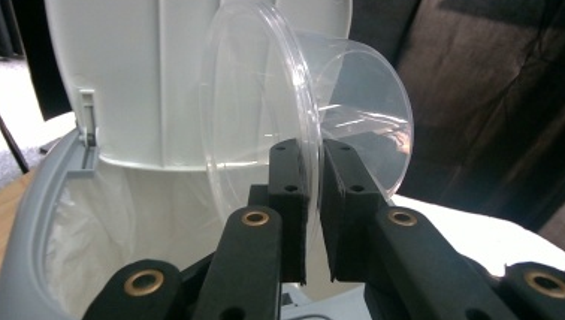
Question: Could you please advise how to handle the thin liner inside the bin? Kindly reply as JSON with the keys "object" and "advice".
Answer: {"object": "bin liner", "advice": "Avoid snagging or pulling the thin plastic, as it could tear or slip out of place."}

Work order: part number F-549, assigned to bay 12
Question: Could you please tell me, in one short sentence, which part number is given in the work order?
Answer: The part number in the work order is F-549.

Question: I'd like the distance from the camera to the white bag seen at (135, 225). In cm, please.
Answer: 24.8

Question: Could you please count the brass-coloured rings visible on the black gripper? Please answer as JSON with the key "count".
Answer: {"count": 4}

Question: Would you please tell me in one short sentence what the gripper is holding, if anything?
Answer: The gripper is holding a clear, round plastic container by its rim.

